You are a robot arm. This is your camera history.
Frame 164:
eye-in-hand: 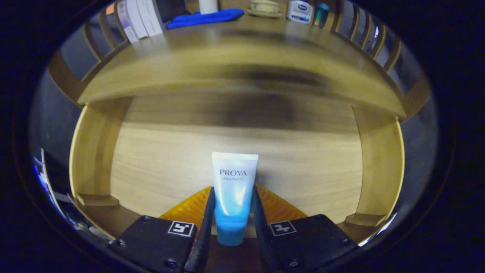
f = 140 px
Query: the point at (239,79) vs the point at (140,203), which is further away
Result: the point at (140,203)
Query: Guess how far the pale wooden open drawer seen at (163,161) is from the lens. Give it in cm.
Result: about 19.3 cm
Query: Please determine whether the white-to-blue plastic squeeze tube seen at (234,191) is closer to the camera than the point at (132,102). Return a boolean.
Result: true
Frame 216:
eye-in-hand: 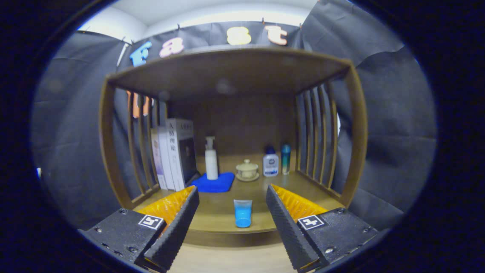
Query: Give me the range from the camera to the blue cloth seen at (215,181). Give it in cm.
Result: about 44.8 cm
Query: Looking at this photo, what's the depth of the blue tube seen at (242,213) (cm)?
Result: about 23.8 cm
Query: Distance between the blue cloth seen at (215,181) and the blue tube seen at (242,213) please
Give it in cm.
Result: about 23.1 cm
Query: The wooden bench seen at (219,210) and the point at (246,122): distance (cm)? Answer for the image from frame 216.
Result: about 37.4 cm
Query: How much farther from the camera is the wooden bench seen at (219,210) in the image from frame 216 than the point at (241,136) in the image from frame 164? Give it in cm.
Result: 7.5 cm
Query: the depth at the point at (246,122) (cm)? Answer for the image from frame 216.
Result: about 53.1 cm
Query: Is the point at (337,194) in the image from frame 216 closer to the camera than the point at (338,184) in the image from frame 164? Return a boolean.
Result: false
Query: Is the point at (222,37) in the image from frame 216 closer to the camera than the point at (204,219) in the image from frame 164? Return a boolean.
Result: false
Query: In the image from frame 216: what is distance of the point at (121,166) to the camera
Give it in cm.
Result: about 71.3 cm
